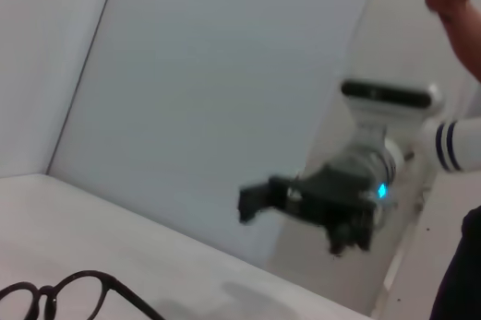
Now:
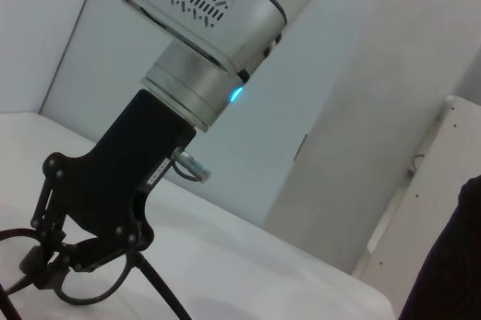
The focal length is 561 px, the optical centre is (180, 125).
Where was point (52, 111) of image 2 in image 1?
[60, 170]
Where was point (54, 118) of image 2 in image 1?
[64, 178]
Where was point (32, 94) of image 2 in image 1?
[39, 155]
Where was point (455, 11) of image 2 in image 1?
[446, 47]
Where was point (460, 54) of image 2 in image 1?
[455, 88]
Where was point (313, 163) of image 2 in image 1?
hidden
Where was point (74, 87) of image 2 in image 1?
[78, 145]
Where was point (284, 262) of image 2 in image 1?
[284, 300]
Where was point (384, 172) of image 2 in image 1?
[393, 209]
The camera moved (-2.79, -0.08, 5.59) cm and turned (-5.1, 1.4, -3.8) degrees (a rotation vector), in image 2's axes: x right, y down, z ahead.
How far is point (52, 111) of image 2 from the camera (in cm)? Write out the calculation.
In image 1: (60, 170)
Lens distortion: small
Without the rotation = (60, 170) rotated by (5.1, -1.4, 3.8) degrees = (45, 112)
Parallax in x = 45 - 52 = -7 px, too small to triangulate
Depth by eye: about 90.5 cm
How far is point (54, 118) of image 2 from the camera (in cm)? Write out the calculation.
In image 1: (64, 178)
Lens distortion: small
Without the rotation = (64, 178) rotated by (5.1, -1.4, 3.8) degrees = (48, 120)
Parallax in x = 48 - 54 = -6 px, too small to triangulate
Depth by eye: about 90.3 cm
